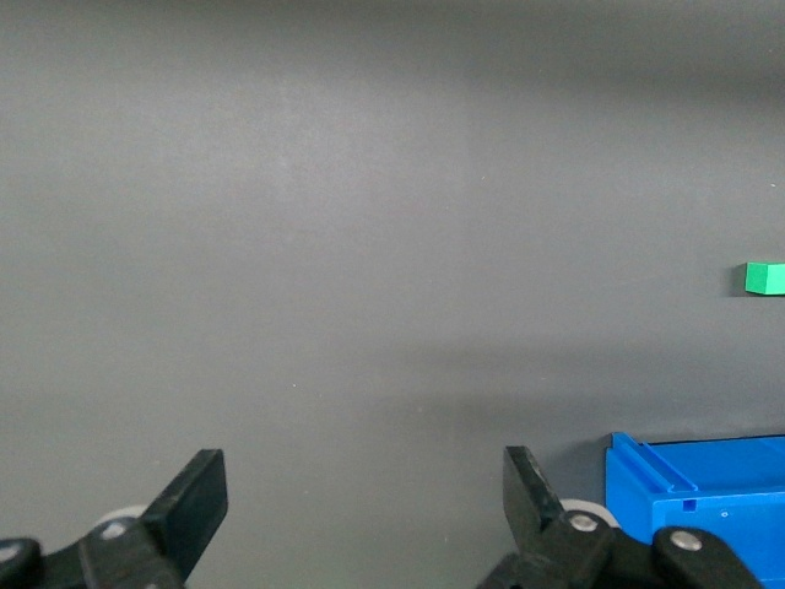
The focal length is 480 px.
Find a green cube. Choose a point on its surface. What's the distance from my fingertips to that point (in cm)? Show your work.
Where the fingertips would meet: pixel (366, 479), depth ≈ 16.4 cm
Green cube: pixel (764, 275), depth ≈ 54.9 cm
Ahead = object depth - fingertip depth = 54.9 - 16.4 = 38.5 cm
Right of the fingertips ≈ 44.0 cm
Down from the fingertips ≈ -9.1 cm
Total distance = sqrt(ahead^2 + right^2 + down^2) = sqrt(38.5^2 + 44.0^2 + (-9.1)^2) = 59.2 cm
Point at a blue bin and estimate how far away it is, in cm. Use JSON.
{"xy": [720, 487], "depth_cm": 48.9}
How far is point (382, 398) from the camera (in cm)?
59.4
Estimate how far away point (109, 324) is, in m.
0.577
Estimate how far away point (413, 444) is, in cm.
60.3
